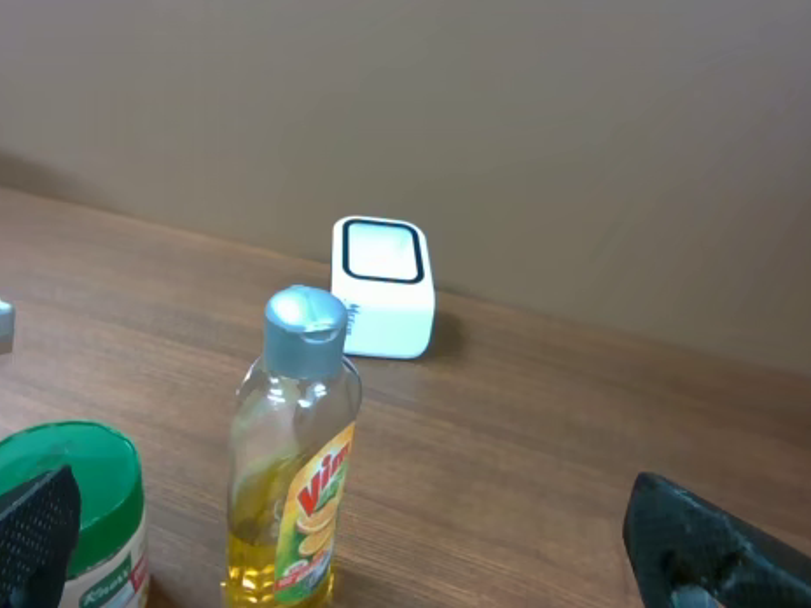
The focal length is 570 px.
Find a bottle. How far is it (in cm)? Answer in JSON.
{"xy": [301, 386], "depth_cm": 21.0}
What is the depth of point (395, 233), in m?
0.54
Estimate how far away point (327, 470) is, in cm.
22.2
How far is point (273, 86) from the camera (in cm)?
60.1
